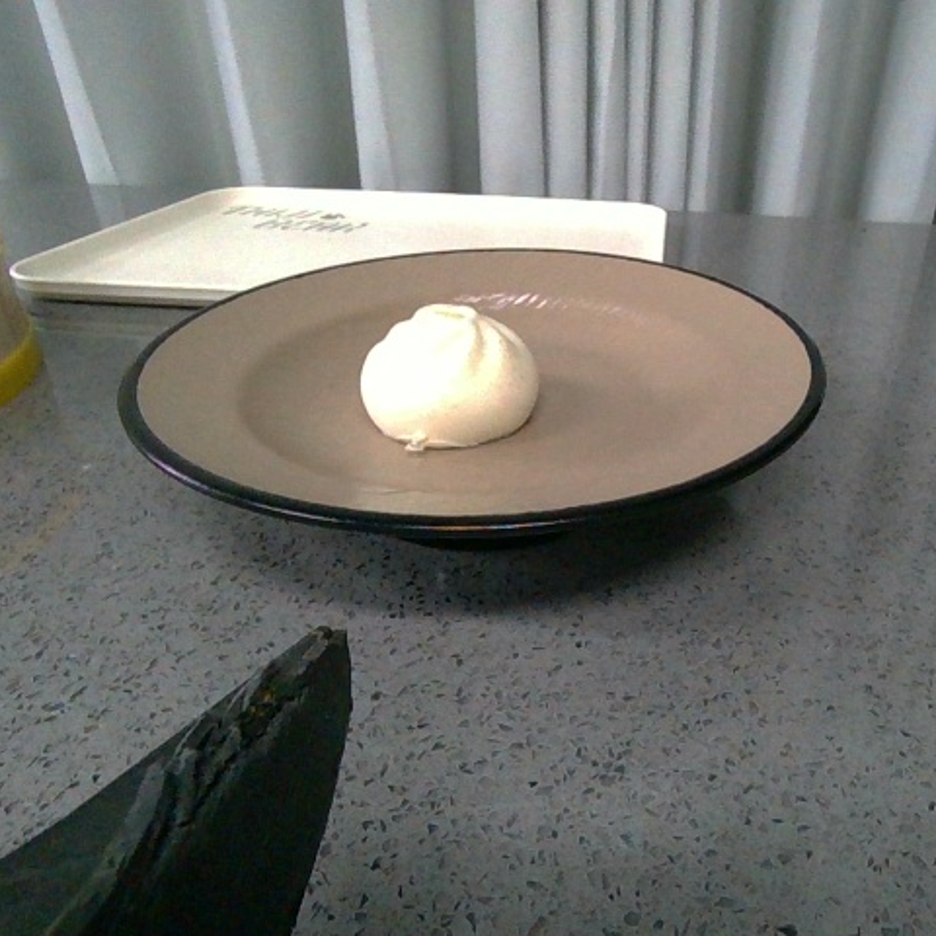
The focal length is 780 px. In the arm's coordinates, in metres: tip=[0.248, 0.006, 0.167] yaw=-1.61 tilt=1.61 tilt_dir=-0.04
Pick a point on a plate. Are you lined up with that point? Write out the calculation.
Plate: pixel (683, 381)
Going straight down, the gripper lands: below the image
Offset right in the image ~ 0.025 m
Offset up in the image ~ 0.186 m
Image right, in the arm's axes = (cos(yaw), sin(yaw)) = (cos(-1.61), sin(-1.61)) = (-0.039, -0.999)
Image up, in the arm's axes = (-sin(yaw), cos(yaw)) = (0.999, -0.039)
Move = offset right * image right + offset up * image up = 0.025 * (-0.039, -0.999) + 0.186 * (0.999, -0.039) = (0.185, -0.032) m
New position = tip + move = (0.248, 0.006) + (0.185, -0.032) = (0.433, -0.026) m
Distance to move = sqrt(0.185**2 + (-0.032)**2) = 0.188 m
Lined up (within 0.02 m)? 0.188 >= 0.02, so no
